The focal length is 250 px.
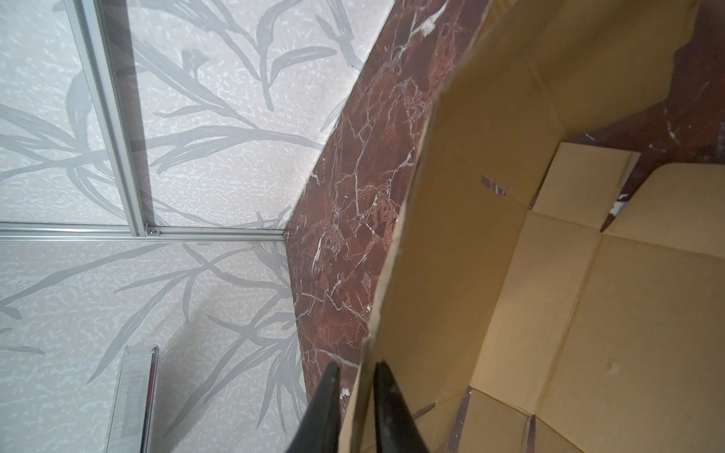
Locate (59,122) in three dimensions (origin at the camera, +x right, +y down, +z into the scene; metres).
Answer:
(-0.519, -0.175, 0.452)

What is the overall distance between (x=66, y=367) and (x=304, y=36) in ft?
2.631

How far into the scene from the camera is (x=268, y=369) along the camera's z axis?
723mm

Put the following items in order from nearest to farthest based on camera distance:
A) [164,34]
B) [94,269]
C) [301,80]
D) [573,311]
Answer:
[573,311] → [164,34] → [301,80] → [94,269]

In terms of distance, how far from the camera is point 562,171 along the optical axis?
19.8 cm

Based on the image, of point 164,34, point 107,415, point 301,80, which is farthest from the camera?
point 107,415

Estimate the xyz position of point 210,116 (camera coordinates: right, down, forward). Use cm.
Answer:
(-28.8, -21.1, 51.4)

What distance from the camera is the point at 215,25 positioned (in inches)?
15.70

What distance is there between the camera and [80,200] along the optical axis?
59.4 cm

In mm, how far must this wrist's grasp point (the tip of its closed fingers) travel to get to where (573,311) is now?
187

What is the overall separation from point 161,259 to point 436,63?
81.4 cm

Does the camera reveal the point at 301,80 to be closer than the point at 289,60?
No

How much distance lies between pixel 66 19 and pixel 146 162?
0.834 ft

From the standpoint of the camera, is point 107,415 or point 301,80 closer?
point 301,80

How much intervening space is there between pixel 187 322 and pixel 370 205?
60.2cm

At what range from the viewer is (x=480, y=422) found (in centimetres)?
21.3

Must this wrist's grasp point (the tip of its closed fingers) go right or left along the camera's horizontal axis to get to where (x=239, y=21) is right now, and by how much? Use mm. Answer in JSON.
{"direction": "left", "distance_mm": 177}

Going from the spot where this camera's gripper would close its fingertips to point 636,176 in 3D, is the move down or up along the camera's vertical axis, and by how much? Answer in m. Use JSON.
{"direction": "up", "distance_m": 0.083}

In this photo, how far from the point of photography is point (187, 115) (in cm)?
50.2

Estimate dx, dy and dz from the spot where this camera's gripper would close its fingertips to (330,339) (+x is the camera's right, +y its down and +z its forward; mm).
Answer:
(-47, 173, 455)

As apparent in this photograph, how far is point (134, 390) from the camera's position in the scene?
1.688 feet

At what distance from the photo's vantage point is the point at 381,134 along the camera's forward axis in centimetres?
41.6

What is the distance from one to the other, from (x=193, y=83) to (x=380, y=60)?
0.334 meters

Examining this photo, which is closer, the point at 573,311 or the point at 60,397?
the point at 573,311

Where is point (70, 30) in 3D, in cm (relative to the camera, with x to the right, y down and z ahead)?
(-39.8, -26.2, 36.0)

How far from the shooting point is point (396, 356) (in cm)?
12.8

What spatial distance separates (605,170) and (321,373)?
0.591m
